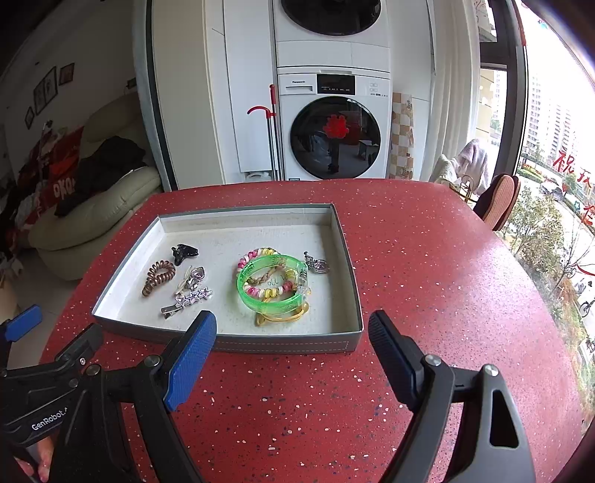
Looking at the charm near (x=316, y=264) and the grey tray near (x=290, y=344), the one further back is the charm.
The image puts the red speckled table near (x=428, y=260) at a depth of 0.27 m.
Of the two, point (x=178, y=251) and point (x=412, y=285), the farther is point (x=178, y=251).
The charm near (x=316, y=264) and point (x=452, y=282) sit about 0.18 m from each other.
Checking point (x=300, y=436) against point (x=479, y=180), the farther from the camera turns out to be point (x=479, y=180).
